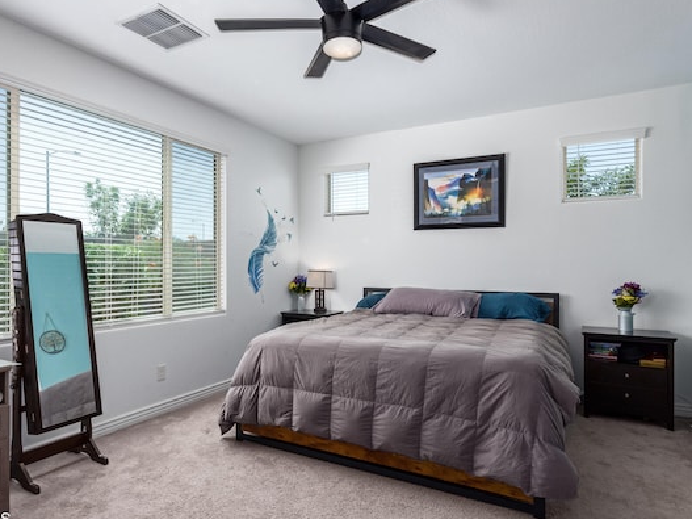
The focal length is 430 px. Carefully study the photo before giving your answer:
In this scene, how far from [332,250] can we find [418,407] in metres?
3.14

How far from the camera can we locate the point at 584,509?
2.15 metres

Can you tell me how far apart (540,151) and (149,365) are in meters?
4.03

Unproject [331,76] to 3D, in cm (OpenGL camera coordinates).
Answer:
(-12, 148, -352)

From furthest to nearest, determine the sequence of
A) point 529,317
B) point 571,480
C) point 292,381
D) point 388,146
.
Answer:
point 388,146 → point 529,317 → point 292,381 → point 571,480

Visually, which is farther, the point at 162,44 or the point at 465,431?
the point at 162,44

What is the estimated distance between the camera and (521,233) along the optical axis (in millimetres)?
4295

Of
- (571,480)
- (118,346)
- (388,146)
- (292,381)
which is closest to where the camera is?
(571,480)

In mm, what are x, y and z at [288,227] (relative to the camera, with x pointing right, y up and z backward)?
(-711, 385, -5305)

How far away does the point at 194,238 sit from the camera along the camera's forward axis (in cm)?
403

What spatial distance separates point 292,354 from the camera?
275 cm

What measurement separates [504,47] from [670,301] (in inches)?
100.0

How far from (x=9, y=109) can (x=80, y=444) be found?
2.15 metres

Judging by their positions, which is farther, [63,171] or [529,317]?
[529,317]

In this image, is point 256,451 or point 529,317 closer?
point 256,451

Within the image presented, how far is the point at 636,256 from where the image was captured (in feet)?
12.6

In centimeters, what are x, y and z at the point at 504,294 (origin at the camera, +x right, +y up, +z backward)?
(147, -33, -404)

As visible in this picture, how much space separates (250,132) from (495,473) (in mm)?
3960

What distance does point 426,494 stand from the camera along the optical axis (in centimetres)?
227

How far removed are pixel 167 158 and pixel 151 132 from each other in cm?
25

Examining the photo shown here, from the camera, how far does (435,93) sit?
153 inches

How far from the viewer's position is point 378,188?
504 centimetres

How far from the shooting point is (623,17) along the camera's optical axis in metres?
2.71
